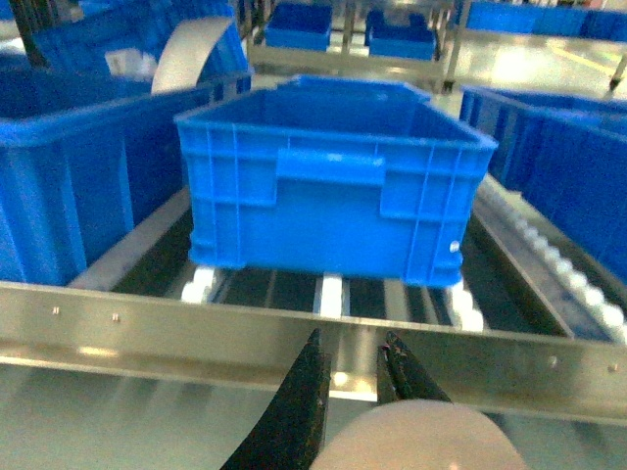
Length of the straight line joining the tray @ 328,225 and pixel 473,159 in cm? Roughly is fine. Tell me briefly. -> Looks like 16cm.
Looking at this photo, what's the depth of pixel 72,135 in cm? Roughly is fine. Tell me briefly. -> About 35cm from the camera.
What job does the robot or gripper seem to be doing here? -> Handling bins on a conveyor
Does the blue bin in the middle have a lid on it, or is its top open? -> Its top is open
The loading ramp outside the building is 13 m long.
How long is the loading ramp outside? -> 13 m
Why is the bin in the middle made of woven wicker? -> It isn't wicker; the bin in the middle looks like smooth blue plastic.
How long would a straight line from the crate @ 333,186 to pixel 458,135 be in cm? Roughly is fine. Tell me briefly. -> About 18cm, straight-line.
